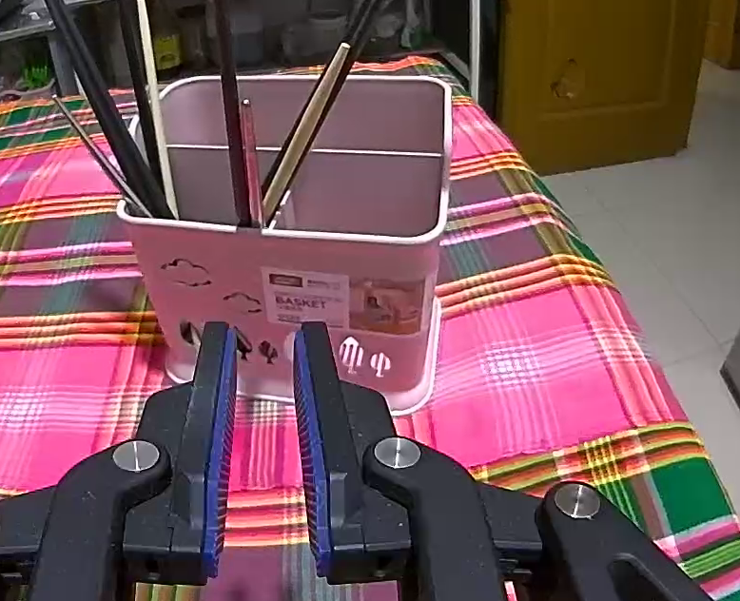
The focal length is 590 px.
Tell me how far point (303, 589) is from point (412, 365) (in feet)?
0.380

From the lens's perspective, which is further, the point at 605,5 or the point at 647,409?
the point at 605,5

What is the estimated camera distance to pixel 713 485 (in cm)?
24.8

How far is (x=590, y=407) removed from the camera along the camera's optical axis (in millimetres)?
288

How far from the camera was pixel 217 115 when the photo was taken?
300 mm

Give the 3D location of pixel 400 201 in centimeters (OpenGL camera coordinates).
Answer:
(1.4, 4.5, -26.6)

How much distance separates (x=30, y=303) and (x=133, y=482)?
1.132 ft

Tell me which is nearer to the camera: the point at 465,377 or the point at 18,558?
the point at 18,558

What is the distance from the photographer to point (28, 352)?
321 millimetres

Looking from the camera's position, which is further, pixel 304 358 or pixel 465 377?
pixel 465 377

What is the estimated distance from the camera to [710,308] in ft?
4.422

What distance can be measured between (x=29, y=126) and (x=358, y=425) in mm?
668

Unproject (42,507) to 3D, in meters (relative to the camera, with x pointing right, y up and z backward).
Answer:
(-0.044, -0.031, -0.070)

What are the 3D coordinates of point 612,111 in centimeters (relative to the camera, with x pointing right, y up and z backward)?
(80.4, 56.3, -171.4)

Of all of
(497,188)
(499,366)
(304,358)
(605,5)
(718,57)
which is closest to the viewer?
(304,358)

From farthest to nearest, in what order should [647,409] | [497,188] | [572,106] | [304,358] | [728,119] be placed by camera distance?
[728,119] → [572,106] → [497,188] → [647,409] → [304,358]

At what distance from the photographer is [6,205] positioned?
43.7cm

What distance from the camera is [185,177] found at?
27.4 centimetres

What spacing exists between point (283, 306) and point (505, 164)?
0.889 feet

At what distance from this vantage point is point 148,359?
0.324m

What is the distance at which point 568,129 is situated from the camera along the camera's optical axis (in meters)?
1.713

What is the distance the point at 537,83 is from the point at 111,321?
1.539m

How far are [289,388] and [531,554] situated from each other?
0.237 meters
